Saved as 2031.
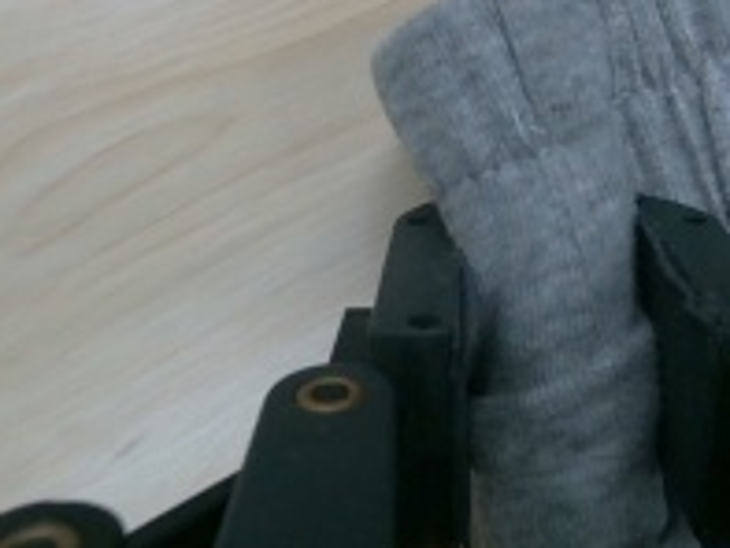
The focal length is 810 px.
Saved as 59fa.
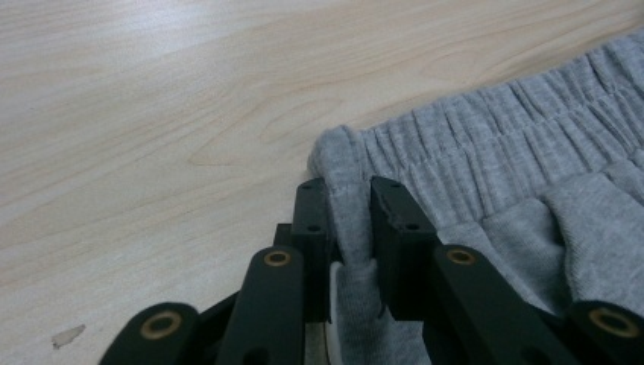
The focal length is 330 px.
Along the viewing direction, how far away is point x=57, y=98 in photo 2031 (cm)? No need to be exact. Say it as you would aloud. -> Fourteen centimetres
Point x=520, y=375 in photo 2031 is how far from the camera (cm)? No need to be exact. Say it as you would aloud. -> Nine centimetres
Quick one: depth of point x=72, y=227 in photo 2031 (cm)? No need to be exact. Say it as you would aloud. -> Thirteen centimetres
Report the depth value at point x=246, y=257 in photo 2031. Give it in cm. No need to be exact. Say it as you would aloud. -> Thirteen centimetres
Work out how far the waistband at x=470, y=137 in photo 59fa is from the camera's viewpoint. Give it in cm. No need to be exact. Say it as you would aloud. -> Eleven centimetres
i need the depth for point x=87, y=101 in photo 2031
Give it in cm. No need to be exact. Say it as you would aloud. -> Fourteen centimetres
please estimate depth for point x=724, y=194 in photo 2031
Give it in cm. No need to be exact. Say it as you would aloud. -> Twelve centimetres
